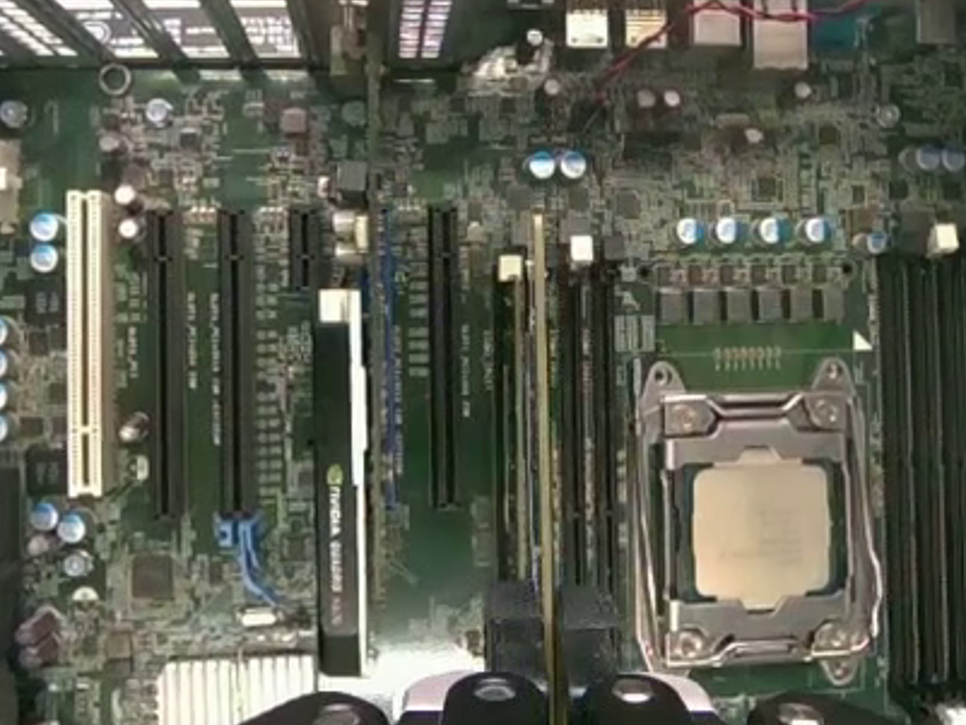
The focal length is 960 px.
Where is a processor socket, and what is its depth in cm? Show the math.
Position in the image: (760, 528)
Edge pixels: (758, 393), (758, 661)
Apparent span = 661 - 393 = 268 px
Real span ~ 8.2 cm
Depth = focal length * real span / apparent span = 960 * 8.2 / 268 = 29.4 cm
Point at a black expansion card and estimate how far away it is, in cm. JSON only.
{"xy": [338, 487], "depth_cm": 21.7}
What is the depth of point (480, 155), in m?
0.294
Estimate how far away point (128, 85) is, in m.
0.283
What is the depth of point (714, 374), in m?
0.298
